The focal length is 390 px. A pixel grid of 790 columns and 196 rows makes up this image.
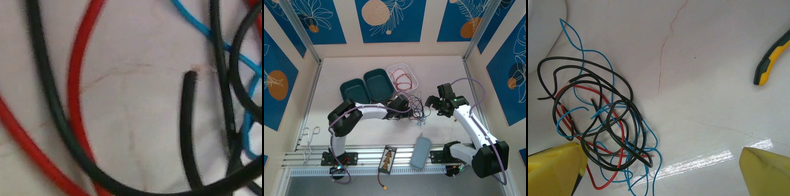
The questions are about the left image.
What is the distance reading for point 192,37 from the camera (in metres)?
0.11

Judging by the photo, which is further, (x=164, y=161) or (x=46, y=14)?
(x=164, y=161)

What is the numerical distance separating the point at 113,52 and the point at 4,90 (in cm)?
2.9

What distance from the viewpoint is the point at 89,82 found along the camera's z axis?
0.10 metres

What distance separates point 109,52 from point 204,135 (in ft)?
0.13

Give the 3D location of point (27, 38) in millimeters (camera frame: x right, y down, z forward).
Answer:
(-24, -14, 89)

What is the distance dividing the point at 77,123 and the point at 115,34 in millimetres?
25

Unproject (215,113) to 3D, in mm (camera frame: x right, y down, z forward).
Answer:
(26, 5, 120)

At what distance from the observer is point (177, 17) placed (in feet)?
0.36

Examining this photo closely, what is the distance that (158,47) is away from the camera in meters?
0.11

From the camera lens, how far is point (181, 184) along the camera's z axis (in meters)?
0.12

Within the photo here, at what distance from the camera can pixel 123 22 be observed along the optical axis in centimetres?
10.1

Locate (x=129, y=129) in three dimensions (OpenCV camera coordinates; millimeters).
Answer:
(-1, 9, 105)

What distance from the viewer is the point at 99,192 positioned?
0.10 m

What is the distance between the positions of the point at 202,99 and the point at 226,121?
0.01 metres

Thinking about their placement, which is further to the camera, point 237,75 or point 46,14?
point 237,75

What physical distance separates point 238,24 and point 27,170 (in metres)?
0.08

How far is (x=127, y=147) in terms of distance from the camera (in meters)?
0.10

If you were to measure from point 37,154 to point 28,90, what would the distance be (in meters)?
0.01

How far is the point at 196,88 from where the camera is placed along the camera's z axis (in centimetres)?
11.6
